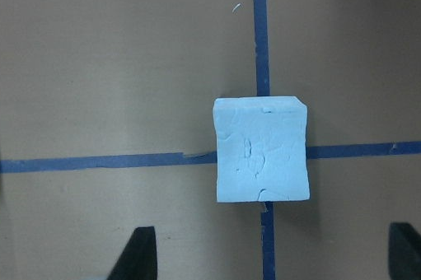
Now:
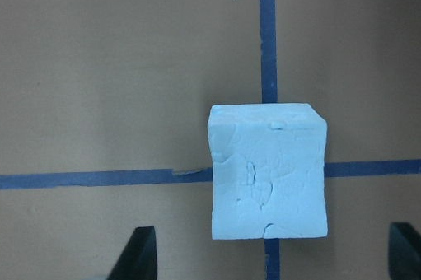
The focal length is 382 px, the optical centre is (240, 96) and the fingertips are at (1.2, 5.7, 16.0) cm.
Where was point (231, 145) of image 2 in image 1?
[232, 125]
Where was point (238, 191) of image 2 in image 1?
[237, 162]
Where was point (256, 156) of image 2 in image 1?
[251, 134]
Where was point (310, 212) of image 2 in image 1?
[295, 180]
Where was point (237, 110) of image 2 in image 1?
[237, 101]
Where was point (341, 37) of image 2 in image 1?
[322, 41]
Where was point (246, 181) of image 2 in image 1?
[244, 154]
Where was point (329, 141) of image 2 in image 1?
[311, 125]
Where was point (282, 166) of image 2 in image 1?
[272, 142]
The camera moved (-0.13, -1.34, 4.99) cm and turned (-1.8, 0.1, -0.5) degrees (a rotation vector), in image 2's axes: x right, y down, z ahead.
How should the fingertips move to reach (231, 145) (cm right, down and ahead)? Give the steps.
Match in image 1: (232, 125)
Lens distortion: small
Corrected for the turn = (232, 125) rotated by (1.8, -0.1, 0.5) degrees = (231, 113)
Shift in y = 113 - 145 = -32 px
Pixels from centre = 113 - 96 = 17 px
Depth = (focal length · move down - pixels from centre · move ahead) / shift = (382 · (-1.34) - 17 · 4.99) / (-32) = (-511.88 - 84.83) / (-32) = -596.71 / (-32) = 18.6 cm
Right of the camera = (x - centre x) · depth / focal length = (231 - 240) · 18.6 / 382 = -0.4 cm
Down from the camera = (y - centre y) · depth / focal length = (145 - 96) · 18.6 / 382 = 2.4 cm
Offset = (right, down, depth) - fingertips = (-0.4, 2.4, 18.6) - (1.2, 5.7, 16.0) = (-1.6, -3.3, 2.6) cm
Between the fingers? no
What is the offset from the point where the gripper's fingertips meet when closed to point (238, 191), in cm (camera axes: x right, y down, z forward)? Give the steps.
Match in image 1: (237, 162)
Lens distortion: small
Corrected for the turn = (237, 162) rotated by (1.8, -0.1, 0.5) degrees = (236, 150)
Shift in y = 150 - 191 = -41 px
Pixels from centre = 150 - 96 = 54 px
Depth = (focal length · move down - pixels from centre · move ahead) / shift = (382 · (-1.34) - 54 · 4.99) / (-41) = (-511.88 - 269.46) / (-41) = -781.34 / (-41) = 19.1 cm
Right of the camera = (x - centre x) · depth / focal length = (238 - 240) · 19.1 / 382 = -0.1 cm
Down from the camera = (y - centre y) · depth / focal length = (191 - 96) · 19.1 / 382 = 4.8 cm
Offset = (right, down, depth) - fingertips = (-0.1, 4.8, 19.1) - (1.2, 5.7, 16.0) = (-1.3, -0.9, 3.1) cm
Between the fingers? no
